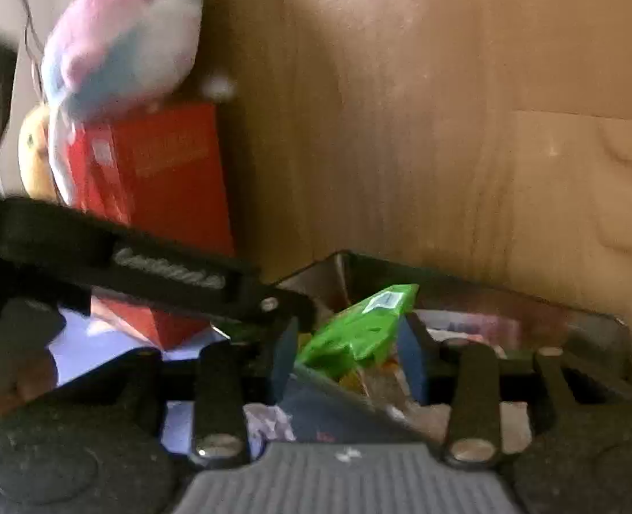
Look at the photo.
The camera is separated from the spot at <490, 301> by 24.8 cm.
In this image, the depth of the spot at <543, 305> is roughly 22.2 cm.
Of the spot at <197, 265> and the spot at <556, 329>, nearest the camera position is the spot at <197, 265>.
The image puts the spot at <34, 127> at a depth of 41.5 cm.
